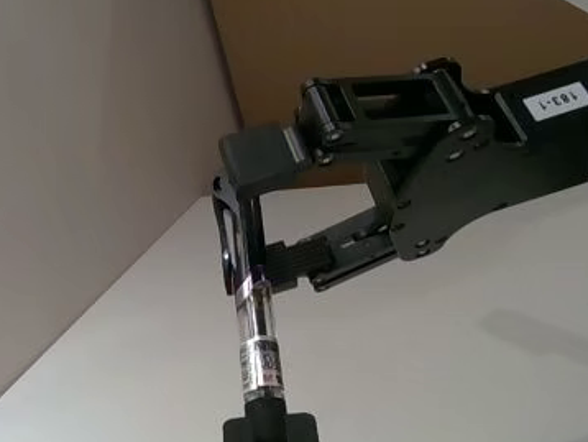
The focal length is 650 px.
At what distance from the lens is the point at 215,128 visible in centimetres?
92.1

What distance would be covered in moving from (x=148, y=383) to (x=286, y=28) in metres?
0.503

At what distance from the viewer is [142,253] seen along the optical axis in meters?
0.755

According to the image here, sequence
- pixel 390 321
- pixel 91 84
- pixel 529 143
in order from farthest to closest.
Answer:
pixel 91 84, pixel 390 321, pixel 529 143

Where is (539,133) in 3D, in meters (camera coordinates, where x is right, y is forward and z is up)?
(0.079, 0.216, 0.028)

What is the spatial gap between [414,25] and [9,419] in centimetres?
60.9

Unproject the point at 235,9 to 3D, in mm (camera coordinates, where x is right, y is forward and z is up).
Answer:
(-77, 844, 278)

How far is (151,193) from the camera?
0.774 m

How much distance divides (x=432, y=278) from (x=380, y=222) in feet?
1.304

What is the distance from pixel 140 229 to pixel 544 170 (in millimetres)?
584

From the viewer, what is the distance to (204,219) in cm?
81.1

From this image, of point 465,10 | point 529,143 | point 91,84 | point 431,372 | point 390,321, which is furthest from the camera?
point 465,10

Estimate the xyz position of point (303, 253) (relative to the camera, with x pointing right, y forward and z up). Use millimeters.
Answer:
(3, 227, -11)

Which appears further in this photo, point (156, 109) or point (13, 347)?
point (156, 109)

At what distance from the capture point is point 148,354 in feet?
1.850

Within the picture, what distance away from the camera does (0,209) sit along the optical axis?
559 millimetres

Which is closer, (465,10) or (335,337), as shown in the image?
(335,337)

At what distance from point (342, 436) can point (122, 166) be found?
1.365 ft

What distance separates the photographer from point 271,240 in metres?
0.736

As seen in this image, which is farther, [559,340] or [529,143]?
[559,340]

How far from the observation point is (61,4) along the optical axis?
2.081 ft

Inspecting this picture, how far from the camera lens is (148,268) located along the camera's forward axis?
711 mm

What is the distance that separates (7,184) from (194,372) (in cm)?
24.0
